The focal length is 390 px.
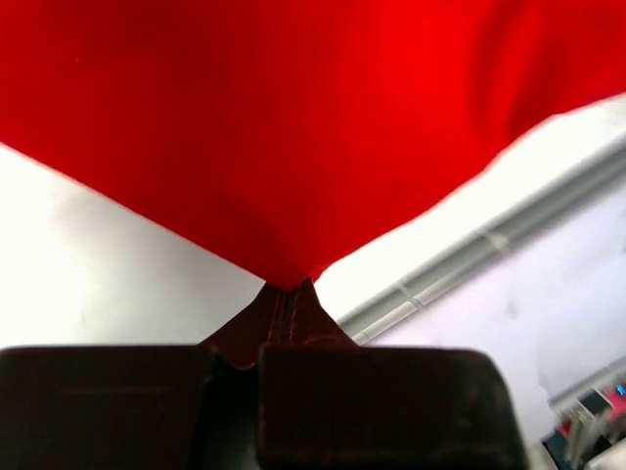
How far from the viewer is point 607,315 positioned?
0.408 metres

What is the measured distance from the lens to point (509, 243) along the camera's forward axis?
23.9 cm

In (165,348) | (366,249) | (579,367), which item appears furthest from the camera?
(579,367)

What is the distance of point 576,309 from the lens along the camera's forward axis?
14.11 inches

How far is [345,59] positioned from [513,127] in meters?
0.096

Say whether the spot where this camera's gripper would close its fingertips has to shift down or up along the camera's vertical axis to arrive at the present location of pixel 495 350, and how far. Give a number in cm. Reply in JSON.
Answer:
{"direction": "down", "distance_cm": 8.1}

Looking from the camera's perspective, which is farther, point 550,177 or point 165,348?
point 550,177

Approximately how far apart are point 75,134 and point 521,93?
17.4 cm

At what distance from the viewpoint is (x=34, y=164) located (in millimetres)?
115

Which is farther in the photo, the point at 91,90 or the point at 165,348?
the point at 91,90

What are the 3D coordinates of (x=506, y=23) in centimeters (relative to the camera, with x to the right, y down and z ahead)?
(7.5, -8.1, 14.3)

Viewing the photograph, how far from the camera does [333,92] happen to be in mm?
135

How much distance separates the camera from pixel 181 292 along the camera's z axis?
0.546ft

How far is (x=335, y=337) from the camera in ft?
0.279

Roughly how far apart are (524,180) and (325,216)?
0.407 feet

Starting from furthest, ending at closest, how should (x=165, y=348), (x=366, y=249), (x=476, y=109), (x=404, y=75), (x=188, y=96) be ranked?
(x=366, y=249) → (x=476, y=109) → (x=404, y=75) → (x=188, y=96) → (x=165, y=348)

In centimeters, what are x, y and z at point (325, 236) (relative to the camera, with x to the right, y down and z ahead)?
(0.9, -0.1, 17.4)

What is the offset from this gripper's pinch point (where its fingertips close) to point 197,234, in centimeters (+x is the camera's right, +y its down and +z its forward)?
(-3.7, -1.8, 0.0)

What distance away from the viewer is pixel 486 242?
0.233 meters

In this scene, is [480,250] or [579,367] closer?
[480,250]

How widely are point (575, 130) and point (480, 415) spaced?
8.96 inches

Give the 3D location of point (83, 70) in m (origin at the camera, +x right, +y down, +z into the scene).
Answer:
(-0.062, -0.047, 0.106)

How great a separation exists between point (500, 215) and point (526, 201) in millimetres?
19

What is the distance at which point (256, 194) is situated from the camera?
148mm

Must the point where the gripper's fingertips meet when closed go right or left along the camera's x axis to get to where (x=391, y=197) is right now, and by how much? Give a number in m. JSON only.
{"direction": "right", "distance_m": 0.045}

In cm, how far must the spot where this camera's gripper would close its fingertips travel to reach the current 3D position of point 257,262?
1.7
